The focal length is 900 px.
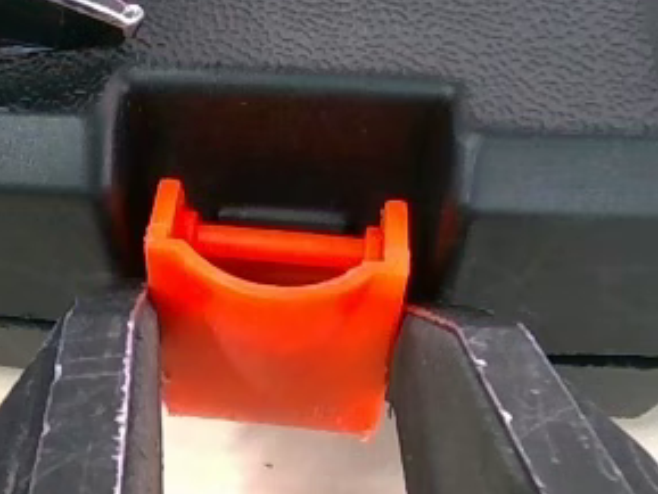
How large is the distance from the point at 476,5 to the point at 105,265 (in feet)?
0.166

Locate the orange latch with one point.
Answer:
[276,322]

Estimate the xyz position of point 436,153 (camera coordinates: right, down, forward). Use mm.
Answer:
(11, -10, 99)

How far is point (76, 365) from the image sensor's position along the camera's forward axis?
0.245ft

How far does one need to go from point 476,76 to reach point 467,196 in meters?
0.013

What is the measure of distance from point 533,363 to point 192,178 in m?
0.045

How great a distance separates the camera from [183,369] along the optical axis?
0.099 meters

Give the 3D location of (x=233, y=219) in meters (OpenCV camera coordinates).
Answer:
(-0.011, -0.003, 0.106)

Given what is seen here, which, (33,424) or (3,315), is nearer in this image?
(33,424)

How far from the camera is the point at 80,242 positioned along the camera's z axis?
0.098 meters

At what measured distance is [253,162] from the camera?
10.3 centimetres

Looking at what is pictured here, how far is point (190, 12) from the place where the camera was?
0.102 meters

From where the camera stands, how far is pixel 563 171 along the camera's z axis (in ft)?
0.308

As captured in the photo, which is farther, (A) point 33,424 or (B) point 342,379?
(B) point 342,379

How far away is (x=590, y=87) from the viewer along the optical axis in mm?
97

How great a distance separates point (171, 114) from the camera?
9.9 cm

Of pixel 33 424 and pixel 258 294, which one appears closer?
pixel 33 424

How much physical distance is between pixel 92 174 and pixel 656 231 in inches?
2.29
